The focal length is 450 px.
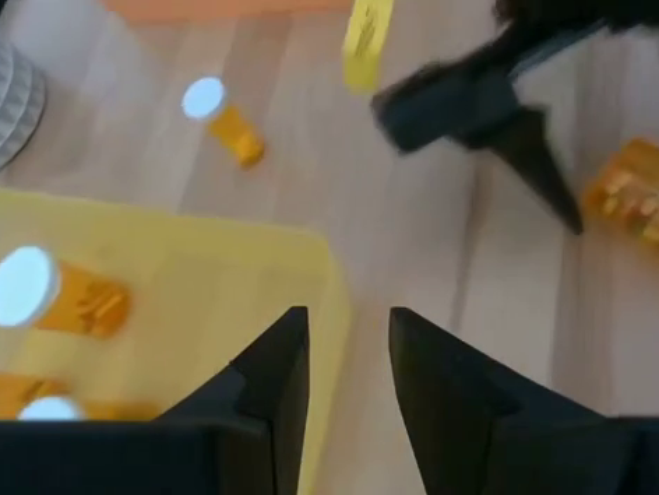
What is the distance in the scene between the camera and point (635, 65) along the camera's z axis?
251 mm

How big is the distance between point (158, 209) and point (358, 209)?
0.144 metres

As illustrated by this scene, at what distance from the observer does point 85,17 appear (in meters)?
0.410

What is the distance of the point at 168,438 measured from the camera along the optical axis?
0.034 meters

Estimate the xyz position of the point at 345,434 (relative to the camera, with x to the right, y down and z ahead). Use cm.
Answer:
(0.8, 9.5, 23.0)

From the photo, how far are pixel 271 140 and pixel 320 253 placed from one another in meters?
0.092

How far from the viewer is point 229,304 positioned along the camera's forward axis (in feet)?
0.893

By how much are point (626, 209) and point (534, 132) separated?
0.073 m

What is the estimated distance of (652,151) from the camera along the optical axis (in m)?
0.213

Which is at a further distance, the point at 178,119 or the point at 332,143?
the point at 178,119

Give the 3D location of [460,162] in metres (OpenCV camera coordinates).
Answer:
(0.074, -0.048, 0.261)

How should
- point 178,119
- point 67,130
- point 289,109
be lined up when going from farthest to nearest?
point 67,130
point 178,119
point 289,109

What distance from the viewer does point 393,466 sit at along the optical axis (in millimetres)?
220

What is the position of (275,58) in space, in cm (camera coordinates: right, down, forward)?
(-3.9, -13.7, 32.6)

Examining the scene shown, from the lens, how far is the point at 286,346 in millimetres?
83

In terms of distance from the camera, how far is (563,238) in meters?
0.232

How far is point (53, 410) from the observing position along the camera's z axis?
0.666 feet

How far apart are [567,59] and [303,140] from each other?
6.33 inches

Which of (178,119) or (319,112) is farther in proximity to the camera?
(178,119)

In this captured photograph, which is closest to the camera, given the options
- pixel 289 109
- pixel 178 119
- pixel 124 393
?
pixel 124 393

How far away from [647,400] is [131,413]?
0.879 ft

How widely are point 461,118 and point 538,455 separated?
138mm

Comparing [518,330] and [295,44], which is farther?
[295,44]
